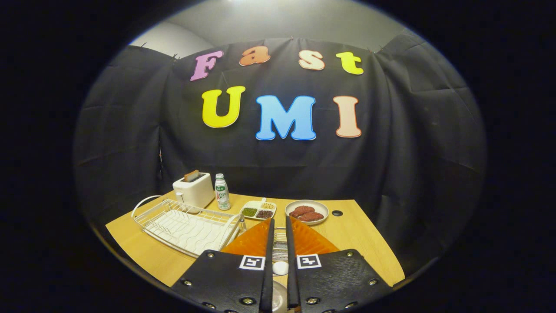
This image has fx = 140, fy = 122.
> Does this frame include the small bottle?
yes
> Estimate how far from the lens the wooden table located at (360, 243) is. [centimetres] Leave out the unit.
37.0
> Locate a white toaster and estimate the distance from the camera (centimetres).
(194, 189), 51.8 centimetres
> Give me the range from the camera to the divided snack dish. [centimetres] Leave out the unit.
62.2
